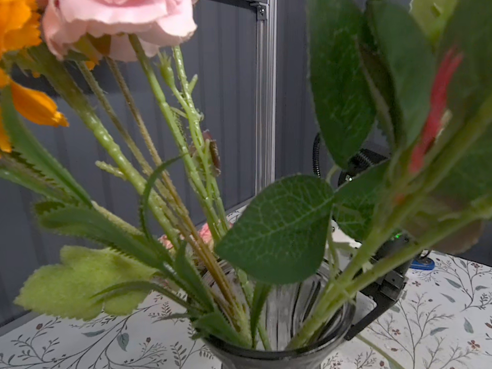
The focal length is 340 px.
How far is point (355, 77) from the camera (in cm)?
9.0
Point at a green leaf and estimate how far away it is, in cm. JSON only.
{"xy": [275, 239], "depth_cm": 10.0}
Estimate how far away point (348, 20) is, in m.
0.087
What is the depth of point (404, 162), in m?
0.085
